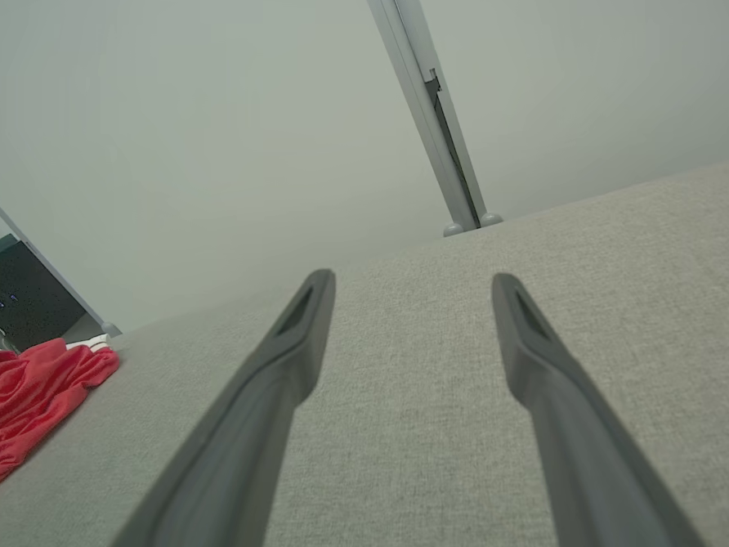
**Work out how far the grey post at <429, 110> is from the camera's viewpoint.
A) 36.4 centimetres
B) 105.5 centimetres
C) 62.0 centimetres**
C

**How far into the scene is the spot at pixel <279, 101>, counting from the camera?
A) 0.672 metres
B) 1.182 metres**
A

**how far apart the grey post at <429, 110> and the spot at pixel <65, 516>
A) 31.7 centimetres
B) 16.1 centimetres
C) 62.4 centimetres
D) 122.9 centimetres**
C

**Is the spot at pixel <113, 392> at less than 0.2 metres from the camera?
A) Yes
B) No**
B

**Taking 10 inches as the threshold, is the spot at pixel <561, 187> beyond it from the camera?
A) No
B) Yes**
B

